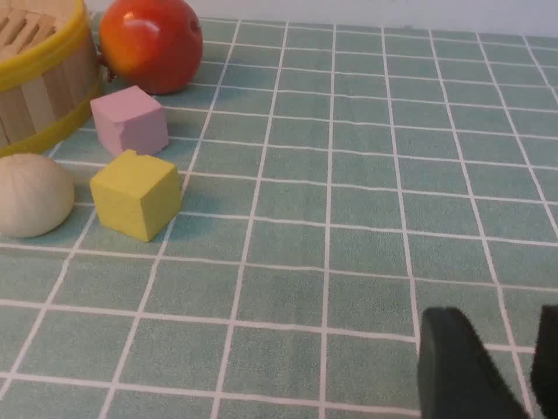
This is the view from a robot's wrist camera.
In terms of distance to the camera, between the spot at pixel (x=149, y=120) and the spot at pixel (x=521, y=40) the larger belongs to the spot at pixel (x=521, y=40).
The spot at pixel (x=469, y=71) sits 48 cm from the camera.
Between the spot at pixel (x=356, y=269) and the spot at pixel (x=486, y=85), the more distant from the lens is the spot at pixel (x=486, y=85).
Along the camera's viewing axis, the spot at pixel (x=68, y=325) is 27 cm out.
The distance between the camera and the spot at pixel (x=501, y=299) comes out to 29 cm.
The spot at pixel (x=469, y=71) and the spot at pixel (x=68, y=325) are 40 cm apart.
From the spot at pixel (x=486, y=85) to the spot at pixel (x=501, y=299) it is 24 cm.
